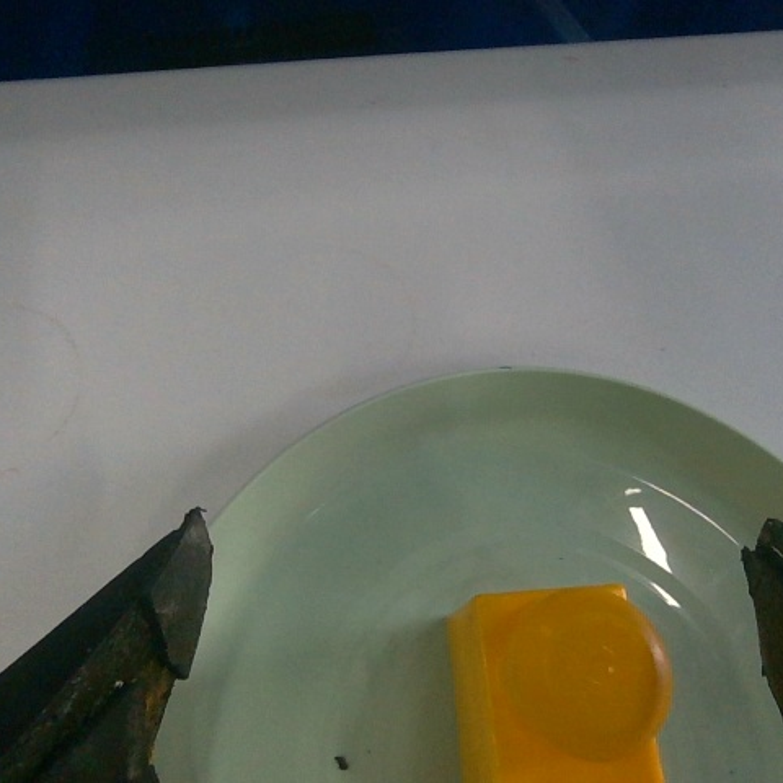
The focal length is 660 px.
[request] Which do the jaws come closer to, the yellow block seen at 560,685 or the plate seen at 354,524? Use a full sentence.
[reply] Among the yellow block seen at 560,685 and the plate seen at 354,524, the end effector's fingertips are closer to the yellow block.
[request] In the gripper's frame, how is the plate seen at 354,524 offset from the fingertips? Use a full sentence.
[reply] The hand-frame displacement from the fingertips to the plate seen at 354,524 is 2.3 cm to the left, 3.9 cm down and 5.3 cm forward.
